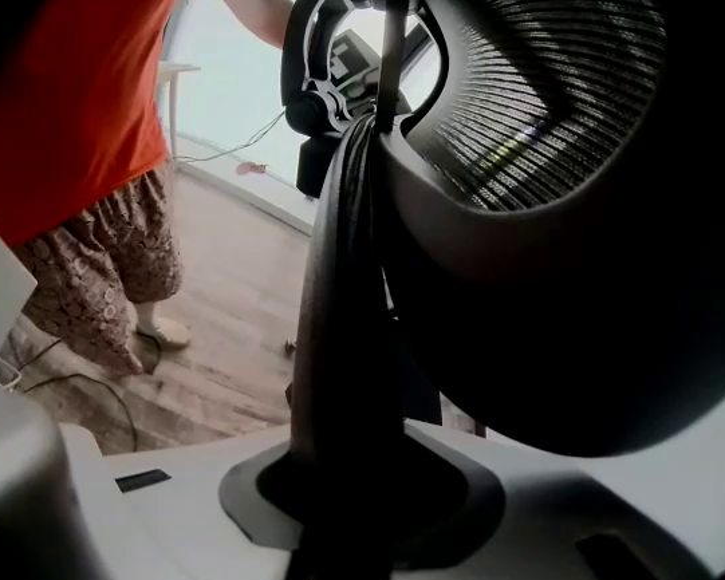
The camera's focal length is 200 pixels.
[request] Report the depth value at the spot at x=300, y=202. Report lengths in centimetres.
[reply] 144.2 cm
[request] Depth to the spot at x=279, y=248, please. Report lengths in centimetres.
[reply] 124.0 cm
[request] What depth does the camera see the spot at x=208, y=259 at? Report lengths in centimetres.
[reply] 93.5 cm
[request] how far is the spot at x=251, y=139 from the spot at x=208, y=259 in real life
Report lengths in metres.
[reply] 1.150 m
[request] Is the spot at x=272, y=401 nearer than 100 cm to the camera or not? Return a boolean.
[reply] true
